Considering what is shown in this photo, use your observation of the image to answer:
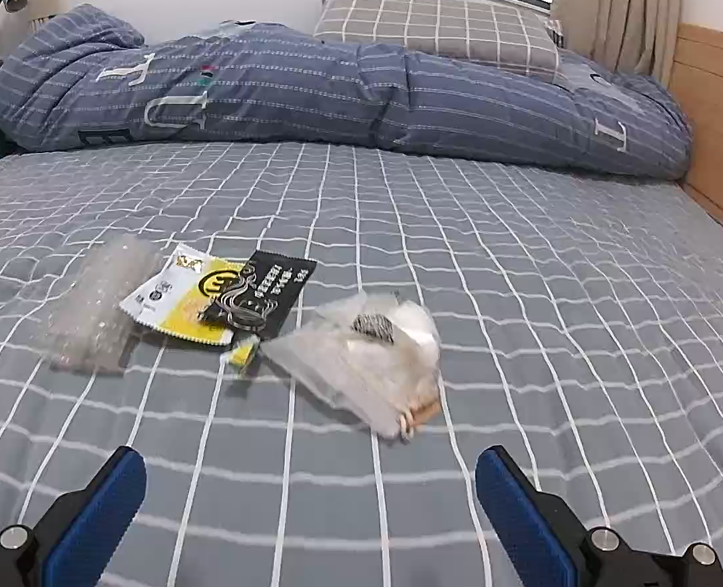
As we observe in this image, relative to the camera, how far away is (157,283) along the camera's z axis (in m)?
0.299

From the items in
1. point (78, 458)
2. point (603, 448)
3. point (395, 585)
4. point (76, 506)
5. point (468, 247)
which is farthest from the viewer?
point (468, 247)

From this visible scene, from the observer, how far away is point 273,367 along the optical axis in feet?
0.871

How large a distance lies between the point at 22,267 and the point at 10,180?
0.534 metres

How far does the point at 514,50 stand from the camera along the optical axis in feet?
2.599

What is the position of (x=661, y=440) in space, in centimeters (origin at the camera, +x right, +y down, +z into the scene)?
(23.7, 10.3, 24.0)

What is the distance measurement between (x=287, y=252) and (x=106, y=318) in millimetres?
186

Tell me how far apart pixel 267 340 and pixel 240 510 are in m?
0.126

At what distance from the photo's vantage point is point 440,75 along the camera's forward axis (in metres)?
0.732

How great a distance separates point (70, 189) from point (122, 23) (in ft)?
2.377

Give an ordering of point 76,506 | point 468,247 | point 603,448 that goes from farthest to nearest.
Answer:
1. point 468,247
2. point 603,448
3. point 76,506

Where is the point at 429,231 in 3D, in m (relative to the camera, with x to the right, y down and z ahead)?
(0.080, -0.074, 0.477)

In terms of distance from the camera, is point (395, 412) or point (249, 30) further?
point (249, 30)

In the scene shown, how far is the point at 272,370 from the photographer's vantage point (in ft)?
0.862

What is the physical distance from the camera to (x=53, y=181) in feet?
2.002

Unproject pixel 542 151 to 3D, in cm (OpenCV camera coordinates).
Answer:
(40.5, -32.0, 81.1)

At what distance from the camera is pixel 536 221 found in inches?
21.91

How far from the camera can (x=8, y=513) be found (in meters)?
0.136

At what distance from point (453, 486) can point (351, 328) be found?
0.116 meters

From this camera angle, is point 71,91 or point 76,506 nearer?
point 76,506

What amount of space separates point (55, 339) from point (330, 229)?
0.298 metres

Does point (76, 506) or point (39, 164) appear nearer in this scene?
point (76, 506)

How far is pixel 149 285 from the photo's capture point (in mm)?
292
